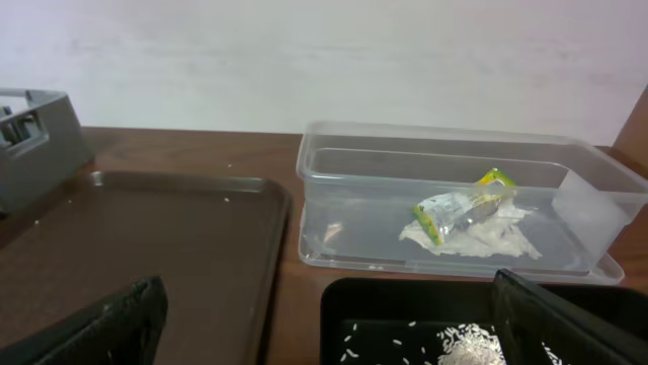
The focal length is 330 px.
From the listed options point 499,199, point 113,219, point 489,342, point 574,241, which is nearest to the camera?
point 489,342

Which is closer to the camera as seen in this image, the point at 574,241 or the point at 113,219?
the point at 574,241

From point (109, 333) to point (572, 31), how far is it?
65.7cm

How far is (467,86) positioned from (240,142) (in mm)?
397

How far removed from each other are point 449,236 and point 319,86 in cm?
33.9

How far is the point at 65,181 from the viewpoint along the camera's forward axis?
0.454 meters

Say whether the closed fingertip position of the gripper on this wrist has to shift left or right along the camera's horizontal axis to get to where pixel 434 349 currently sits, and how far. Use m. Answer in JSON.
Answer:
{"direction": "right", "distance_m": 0.090}

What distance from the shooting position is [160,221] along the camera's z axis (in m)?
0.382

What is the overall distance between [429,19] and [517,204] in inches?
13.00

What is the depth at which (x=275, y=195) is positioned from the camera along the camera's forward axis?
433 millimetres

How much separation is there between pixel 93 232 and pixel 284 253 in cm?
21.4

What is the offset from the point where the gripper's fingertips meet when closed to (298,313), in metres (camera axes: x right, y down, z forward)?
(-0.020, 0.080, 0.189)

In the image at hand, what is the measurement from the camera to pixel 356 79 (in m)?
0.551

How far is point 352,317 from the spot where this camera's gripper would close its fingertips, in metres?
0.199

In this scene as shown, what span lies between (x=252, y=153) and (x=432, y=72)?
325 mm

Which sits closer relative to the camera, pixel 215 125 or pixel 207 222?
pixel 207 222

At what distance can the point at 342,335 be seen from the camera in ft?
0.867

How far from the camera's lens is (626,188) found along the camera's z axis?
297mm

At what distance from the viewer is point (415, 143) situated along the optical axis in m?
0.382

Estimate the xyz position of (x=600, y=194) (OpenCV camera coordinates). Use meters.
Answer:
(0.239, 0.011, 0.278)

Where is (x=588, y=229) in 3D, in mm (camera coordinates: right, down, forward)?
(261, 47, 318)

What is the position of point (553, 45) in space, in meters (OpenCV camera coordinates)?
(0.362, -0.212, 0.507)

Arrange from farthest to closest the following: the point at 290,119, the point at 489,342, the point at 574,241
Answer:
1. the point at 290,119
2. the point at 574,241
3. the point at 489,342

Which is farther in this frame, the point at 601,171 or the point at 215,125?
the point at 215,125

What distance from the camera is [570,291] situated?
0.847 ft

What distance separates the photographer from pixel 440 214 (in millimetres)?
315

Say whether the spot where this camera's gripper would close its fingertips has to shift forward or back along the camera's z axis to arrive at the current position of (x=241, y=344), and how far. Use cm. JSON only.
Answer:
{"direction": "forward", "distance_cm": 16.2}
